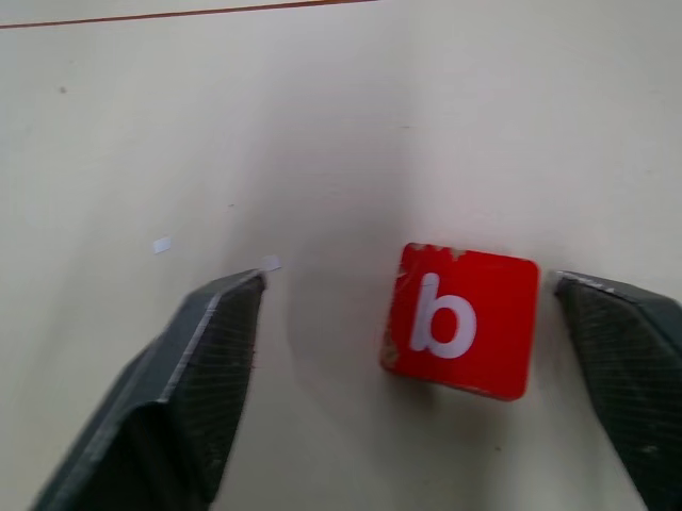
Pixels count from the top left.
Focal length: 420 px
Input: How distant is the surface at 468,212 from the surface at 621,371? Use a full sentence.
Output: The distance from the surface at 621,371 to the surface at 468,212 is 4.9 cm.
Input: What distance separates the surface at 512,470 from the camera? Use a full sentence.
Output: From the viewpoint of this photo, the surface at 512,470 is 8.5 cm away.
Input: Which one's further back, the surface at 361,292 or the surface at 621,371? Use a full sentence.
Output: Of the surface at 361,292 and the surface at 621,371, the one sitting further away is the surface at 361,292.
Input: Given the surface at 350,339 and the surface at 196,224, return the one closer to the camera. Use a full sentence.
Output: Depth-wise, of the surface at 350,339 and the surface at 196,224, the nearer is the surface at 350,339.
